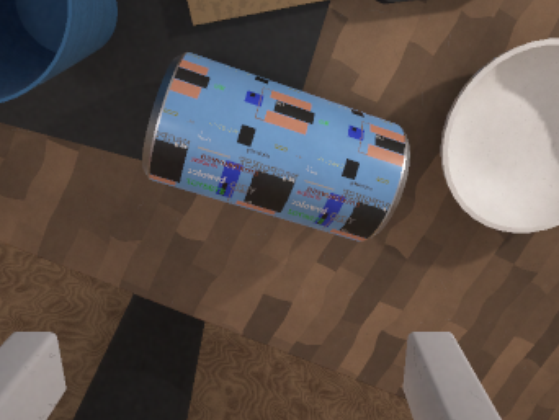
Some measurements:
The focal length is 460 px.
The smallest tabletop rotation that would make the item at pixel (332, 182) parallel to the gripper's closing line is 19 degrees.
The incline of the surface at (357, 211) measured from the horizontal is 17 degrees.
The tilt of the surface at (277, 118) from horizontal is 38 degrees.
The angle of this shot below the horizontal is 69 degrees.
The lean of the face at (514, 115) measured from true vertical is 90 degrees.
